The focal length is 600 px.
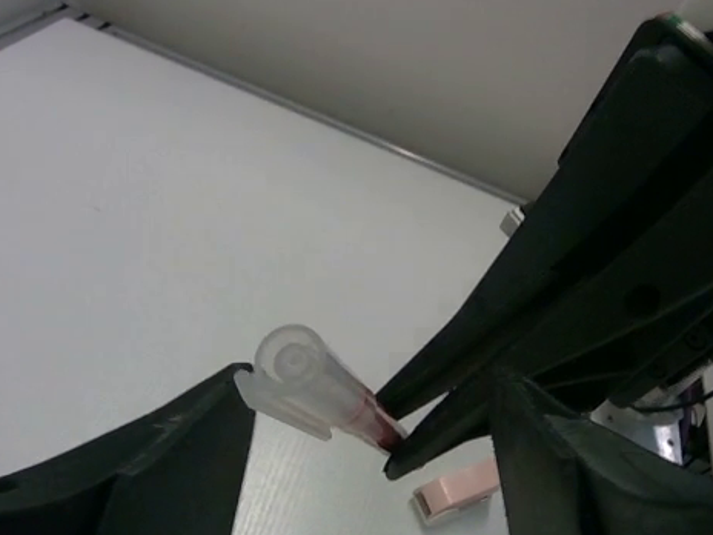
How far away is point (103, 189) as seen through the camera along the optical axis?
0.576m

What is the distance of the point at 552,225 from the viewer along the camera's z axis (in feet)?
0.487

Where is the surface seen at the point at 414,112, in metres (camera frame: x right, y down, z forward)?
(0.078, -0.205, 0.816)

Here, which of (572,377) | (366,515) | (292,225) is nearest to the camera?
(572,377)

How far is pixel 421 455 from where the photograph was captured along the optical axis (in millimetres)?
159

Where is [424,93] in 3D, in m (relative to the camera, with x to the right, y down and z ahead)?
(0.090, -0.226, 0.794)

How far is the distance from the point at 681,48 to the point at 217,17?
0.781m

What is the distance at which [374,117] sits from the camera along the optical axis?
33.00 inches

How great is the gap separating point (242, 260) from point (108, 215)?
0.409 feet

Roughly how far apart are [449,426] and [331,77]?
0.729 metres

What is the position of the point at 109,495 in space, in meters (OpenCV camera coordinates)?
(-0.031, 0.029, 0.076)

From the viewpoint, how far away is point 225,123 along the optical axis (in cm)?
70.1

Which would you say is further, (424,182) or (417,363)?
(424,182)

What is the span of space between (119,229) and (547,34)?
0.517m

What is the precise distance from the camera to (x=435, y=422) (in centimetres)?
15.6

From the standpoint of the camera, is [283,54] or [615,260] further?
[283,54]

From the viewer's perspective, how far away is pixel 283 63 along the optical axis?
0.829m

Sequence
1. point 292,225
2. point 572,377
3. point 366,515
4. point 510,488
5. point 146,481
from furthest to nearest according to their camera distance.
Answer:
1. point 292,225
2. point 366,515
3. point 572,377
4. point 510,488
5. point 146,481

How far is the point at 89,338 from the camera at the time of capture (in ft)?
1.508

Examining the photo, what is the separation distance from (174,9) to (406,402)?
2.649ft

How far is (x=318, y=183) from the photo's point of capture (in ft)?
2.187

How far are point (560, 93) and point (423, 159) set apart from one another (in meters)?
0.185

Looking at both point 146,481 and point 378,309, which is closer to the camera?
point 146,481
